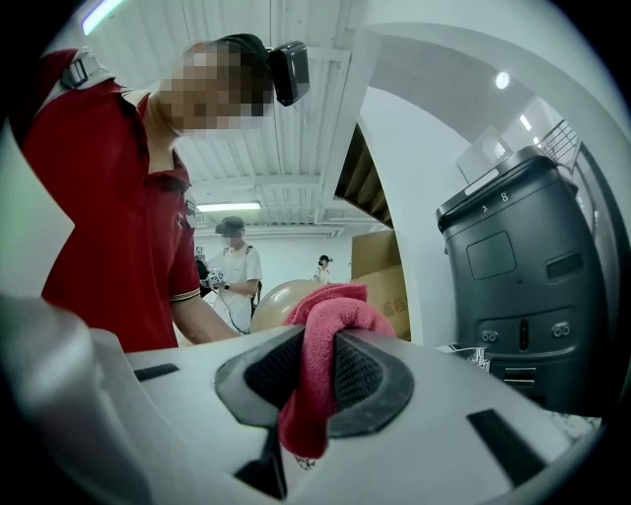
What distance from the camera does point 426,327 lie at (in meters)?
0.558

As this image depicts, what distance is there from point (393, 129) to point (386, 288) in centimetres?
142.2

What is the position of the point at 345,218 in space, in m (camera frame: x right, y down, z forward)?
(0.631, -0.734, 3.288)

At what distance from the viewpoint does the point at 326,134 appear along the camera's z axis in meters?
1.445

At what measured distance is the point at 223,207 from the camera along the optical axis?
88.47 inches

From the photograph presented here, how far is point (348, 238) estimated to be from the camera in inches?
155.27

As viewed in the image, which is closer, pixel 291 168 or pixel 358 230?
pixel 291 168

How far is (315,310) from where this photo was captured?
4.00 inches

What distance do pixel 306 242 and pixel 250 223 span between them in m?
1.491

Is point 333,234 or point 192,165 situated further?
point 333,234

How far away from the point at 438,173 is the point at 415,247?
2.460 ft

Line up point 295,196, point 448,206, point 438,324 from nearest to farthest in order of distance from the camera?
point 448,206
point 438,324
point 295,196

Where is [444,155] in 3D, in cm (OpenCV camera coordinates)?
(88.6, -67.0, 74.5)

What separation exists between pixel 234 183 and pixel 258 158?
0.634 meters

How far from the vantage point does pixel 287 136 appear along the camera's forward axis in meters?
1.609

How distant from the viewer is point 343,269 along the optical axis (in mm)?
3640

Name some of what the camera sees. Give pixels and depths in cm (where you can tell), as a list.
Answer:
- bowl (276, 302)
- cloth (330, 310): 9.9 cm

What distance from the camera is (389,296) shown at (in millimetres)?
833
